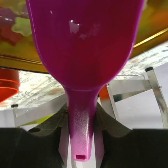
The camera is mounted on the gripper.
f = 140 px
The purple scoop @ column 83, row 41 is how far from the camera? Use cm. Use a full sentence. The range from the camera to the purple scoop @ column 83, row 41 is 7.3 centimetres.
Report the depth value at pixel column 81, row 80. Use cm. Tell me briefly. Pixel column 81, row 80 is at a depth of 8.5 centimetres.
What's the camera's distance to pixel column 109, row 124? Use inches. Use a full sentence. From the viewpoint of this photo, pixel column 109, row 124 is 3.2 inches away.
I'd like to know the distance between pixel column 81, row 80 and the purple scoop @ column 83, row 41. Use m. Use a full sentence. As the crow flies, pixel column 81, row 80 to the purple scoop @ column 83, row 41 is 0.023 metres.
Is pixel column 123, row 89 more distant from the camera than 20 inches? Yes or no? no
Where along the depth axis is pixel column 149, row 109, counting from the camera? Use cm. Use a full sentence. Pixel column 149, row 109 lies at roughly 50.8 centimetres from the camera.
